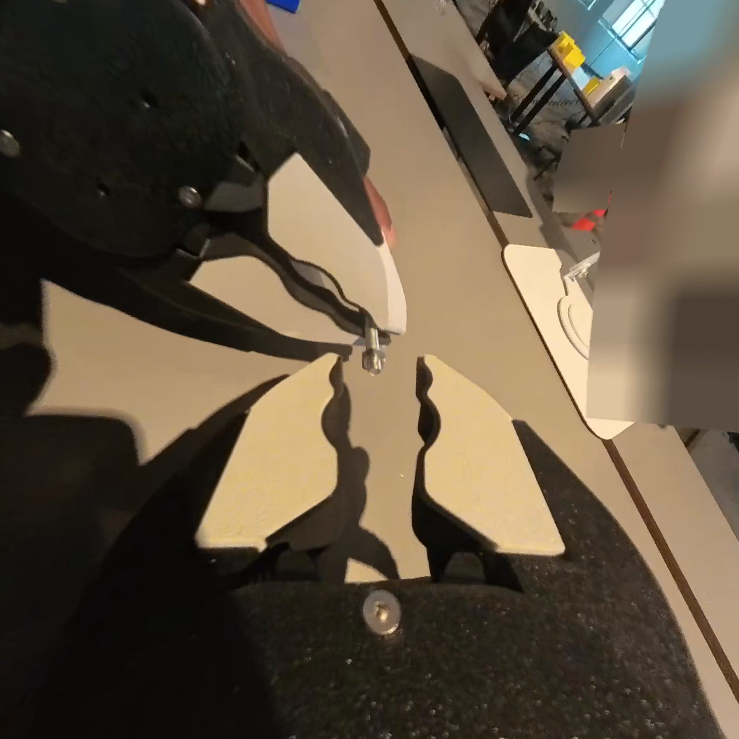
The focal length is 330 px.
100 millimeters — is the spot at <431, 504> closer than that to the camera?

yep

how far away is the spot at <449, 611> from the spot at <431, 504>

Close to 22 millimeters.

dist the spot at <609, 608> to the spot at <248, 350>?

Roughly 172 millimeters.

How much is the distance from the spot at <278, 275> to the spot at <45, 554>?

126 millimeters

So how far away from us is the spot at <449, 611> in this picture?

The depth is 47 millimeters.

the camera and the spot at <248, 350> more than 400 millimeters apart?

nope

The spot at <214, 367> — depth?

The spot at <214, 367> sits about 169 millimeters away.

